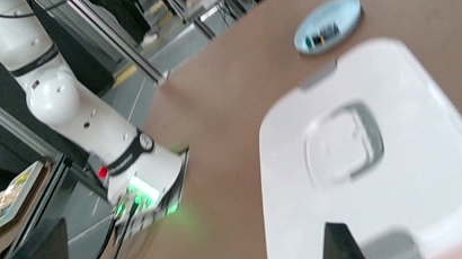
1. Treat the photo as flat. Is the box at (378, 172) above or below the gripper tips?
above
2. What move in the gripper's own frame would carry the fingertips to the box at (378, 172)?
right 165 mm, then down 73 mm, then forward 269 mm
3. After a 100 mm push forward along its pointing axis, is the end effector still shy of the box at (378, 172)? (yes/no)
yes
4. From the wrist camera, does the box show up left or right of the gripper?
right
